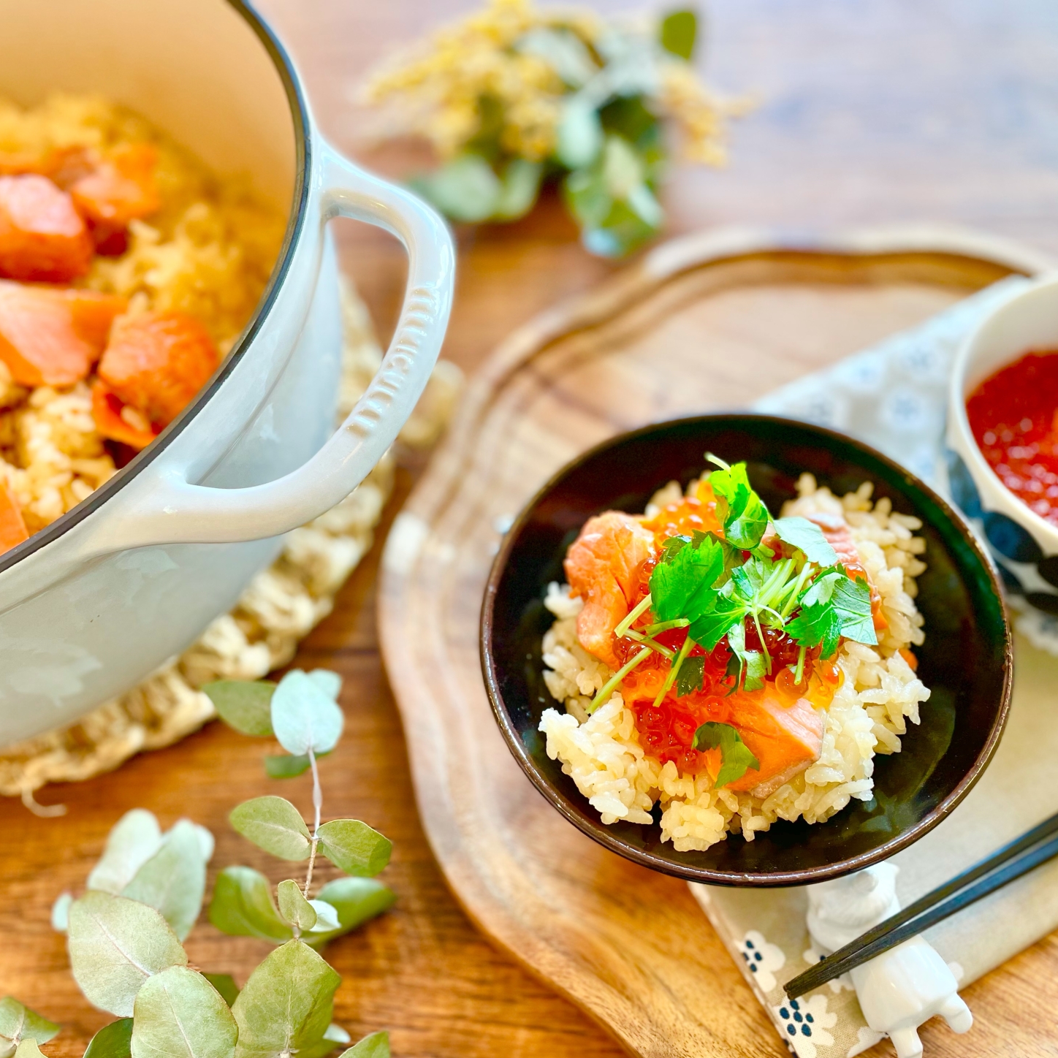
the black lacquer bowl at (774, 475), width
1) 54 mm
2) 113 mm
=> 2)
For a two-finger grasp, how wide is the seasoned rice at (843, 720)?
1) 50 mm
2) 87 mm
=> 2)
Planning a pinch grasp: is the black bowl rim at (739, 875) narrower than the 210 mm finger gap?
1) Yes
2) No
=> 1)
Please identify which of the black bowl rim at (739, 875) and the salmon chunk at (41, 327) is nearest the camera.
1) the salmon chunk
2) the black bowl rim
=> 2)
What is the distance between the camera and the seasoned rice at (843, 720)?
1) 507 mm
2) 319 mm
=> 2)
